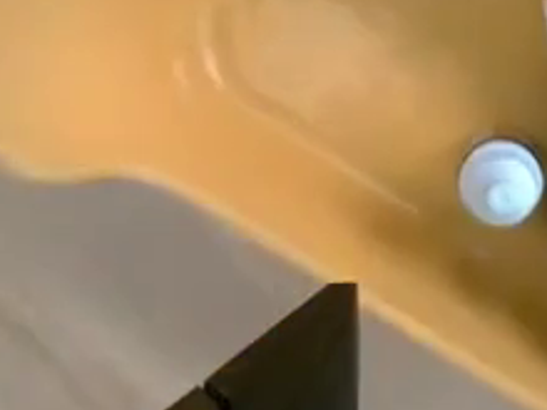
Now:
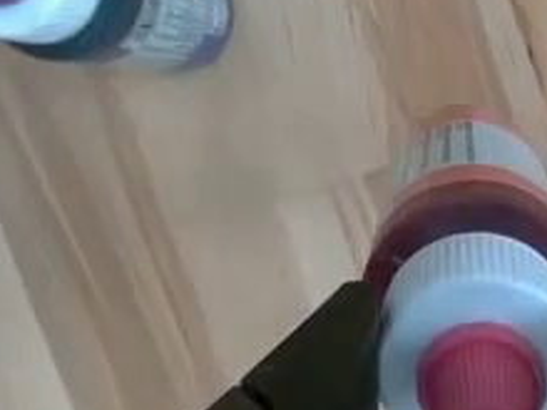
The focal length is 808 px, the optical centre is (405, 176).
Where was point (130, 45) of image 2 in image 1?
out of view
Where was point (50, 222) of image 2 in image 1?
out of view
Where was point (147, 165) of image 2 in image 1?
out of view
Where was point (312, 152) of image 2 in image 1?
out of view
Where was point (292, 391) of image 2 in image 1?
on the gripper
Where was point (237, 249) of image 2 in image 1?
out of view
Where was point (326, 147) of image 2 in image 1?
out of view
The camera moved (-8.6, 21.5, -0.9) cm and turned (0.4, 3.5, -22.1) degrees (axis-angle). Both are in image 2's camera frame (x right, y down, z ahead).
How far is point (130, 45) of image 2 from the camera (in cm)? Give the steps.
Match in image 1: out of view, so can't triangulate
Depth by eye ≈ 18.2 cm
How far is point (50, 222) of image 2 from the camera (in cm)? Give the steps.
Match in image 1: out of view, so can't triangulate
Depth by eye ≈ 25.5 cm
